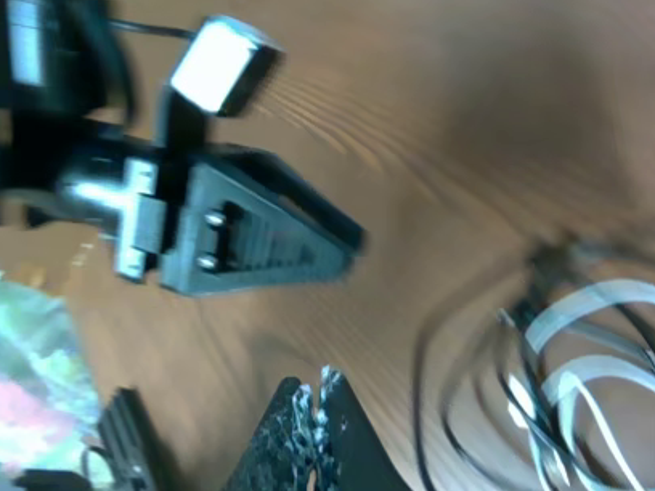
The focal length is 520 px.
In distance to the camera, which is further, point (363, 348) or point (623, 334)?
point (363, 348)

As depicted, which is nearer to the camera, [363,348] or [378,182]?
[363,348]

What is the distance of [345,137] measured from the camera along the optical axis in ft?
1.82

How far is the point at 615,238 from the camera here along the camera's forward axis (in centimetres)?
34.9

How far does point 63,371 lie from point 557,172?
3.184 ft

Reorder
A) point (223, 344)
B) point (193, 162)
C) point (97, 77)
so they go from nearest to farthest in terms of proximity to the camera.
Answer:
point (193, 162), point (97, 77), point (223, 344)

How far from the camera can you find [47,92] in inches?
9.80

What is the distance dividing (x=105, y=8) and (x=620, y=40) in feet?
1.18

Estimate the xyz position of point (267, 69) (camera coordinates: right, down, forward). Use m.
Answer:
(-0.030, -0.088, 0.257)

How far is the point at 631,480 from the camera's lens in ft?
0.98

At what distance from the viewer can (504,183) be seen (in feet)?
1.36

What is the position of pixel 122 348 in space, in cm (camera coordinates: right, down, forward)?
(-28.0, 14.1, 70.0)

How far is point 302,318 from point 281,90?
0.32 m

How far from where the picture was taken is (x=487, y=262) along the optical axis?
15.80 inches

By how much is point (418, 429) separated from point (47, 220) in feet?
0.95

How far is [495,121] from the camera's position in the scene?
44.1 centimetres

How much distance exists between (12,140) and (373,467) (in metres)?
0.26

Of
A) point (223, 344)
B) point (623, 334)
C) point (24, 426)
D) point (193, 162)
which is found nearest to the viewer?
point (193, 162)

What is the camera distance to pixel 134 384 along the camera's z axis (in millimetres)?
653

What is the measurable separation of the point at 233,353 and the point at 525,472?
31.2 centimetres

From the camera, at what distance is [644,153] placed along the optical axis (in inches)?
14.02

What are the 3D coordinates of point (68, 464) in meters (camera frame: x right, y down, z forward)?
(-0.560, 0.474, 1.099)

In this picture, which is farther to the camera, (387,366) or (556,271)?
(387,366)
